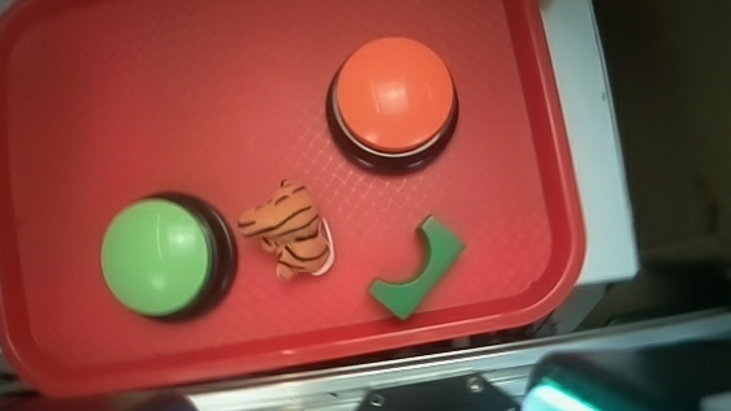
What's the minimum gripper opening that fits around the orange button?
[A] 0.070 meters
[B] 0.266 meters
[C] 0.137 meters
A
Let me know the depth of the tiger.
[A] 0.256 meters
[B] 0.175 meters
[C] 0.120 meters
A
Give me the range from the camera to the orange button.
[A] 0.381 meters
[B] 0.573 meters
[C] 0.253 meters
C
